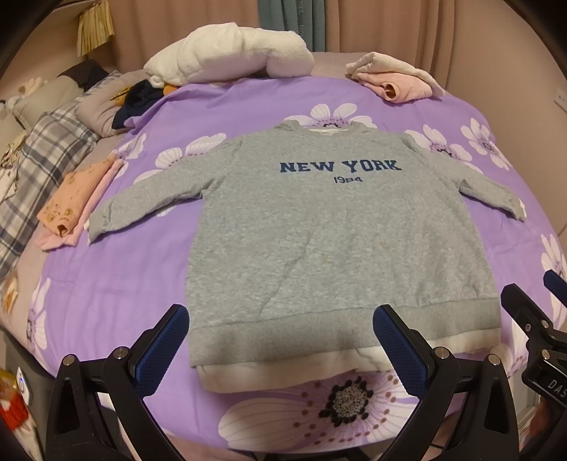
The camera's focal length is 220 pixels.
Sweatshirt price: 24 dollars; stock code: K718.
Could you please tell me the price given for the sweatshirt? 24 dollars
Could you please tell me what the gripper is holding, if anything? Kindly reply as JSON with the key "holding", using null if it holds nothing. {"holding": null}
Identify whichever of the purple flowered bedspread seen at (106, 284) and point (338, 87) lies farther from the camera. point (338, 87)
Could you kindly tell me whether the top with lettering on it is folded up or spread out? Spread out
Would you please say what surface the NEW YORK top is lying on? A purple floral bedspread
